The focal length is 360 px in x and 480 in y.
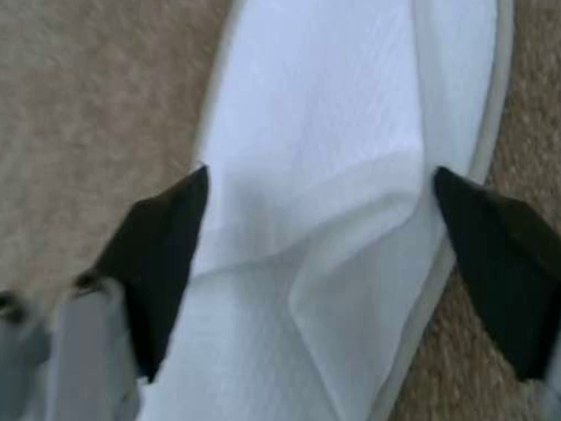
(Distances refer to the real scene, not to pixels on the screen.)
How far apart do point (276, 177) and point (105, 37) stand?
0.100 metres

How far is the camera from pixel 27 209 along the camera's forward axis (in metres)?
0.165

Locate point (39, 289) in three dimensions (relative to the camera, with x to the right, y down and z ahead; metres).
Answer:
(-0.104, 0.026, 0.157)

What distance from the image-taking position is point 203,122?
0.158 m

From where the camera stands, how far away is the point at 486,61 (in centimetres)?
13.4

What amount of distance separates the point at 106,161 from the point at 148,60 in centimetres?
3.9

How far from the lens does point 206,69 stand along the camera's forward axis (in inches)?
6.09

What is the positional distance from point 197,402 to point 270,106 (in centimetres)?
9.9

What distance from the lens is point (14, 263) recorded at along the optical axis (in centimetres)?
16.2

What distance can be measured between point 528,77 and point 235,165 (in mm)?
118

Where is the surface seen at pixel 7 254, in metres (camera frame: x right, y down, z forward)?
(-0.124, 0.015, 0.164)

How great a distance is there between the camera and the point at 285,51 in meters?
0.155

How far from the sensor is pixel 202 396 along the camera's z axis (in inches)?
5.94

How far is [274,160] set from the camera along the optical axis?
153 mm

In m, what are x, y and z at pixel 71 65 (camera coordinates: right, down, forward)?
(-0.102, -0.053, 0.173)

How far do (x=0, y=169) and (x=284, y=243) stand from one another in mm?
142

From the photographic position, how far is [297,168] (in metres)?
0.149

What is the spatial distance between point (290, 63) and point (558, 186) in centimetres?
10.7
